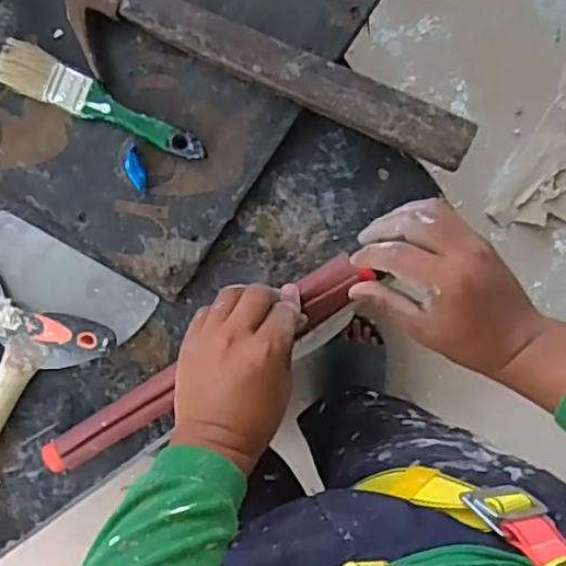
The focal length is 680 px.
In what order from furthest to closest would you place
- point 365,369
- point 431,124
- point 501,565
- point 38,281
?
point 365,369
point 38,281
point 431,124
point 501,565

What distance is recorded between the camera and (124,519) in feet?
1.377

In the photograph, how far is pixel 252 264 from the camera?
0.583m

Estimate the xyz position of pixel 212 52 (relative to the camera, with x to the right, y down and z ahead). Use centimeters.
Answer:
(-5.5, -18.1, 53.4)

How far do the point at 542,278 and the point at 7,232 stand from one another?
107.2 centimetres

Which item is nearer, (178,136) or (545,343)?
(545,343)

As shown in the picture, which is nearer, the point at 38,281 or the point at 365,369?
the point at 38,281

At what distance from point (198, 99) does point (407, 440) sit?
0.376m

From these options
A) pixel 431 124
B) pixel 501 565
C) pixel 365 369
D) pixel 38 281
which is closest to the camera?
pixel 501 565

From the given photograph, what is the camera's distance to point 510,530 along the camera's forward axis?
0.464 metres

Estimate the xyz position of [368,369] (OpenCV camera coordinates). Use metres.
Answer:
(0.160, 0.163, 1.275)

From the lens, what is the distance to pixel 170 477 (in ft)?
1.438

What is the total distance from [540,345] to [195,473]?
25.4 cm

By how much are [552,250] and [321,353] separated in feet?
1.621

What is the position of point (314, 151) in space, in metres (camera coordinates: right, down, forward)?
(0.027, -0.112, 0.581)

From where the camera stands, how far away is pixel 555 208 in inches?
52.21

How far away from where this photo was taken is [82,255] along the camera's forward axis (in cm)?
59.7

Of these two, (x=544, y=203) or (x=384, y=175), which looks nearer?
(x=384, y=175)

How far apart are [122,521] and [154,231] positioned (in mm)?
243

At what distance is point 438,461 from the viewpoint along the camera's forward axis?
57.9cm

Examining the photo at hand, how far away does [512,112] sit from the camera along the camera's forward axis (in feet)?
4.355

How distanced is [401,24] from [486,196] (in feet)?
1.230

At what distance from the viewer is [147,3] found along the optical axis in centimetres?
53.8
